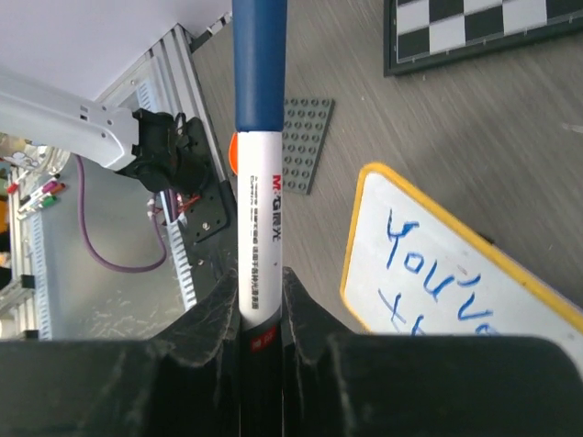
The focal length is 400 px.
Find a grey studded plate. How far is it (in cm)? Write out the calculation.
Location: (307, 138)
Opposite edges: (304, 194), (310, 99)
Span in the image = √((310 - 304)² + (194 - 99)²) = 95 px
True span ≈ 12.9 cm
Distance = focal length · true span / span in the image = 400 · 12.9 / 95 = 54.3 cm
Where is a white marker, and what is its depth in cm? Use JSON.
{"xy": [261, 229], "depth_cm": 8.8}
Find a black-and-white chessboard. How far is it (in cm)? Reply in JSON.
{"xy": [520, 24], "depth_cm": 39.1}
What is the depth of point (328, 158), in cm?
50.2
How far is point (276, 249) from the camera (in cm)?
9.1
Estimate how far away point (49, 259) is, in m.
0.80
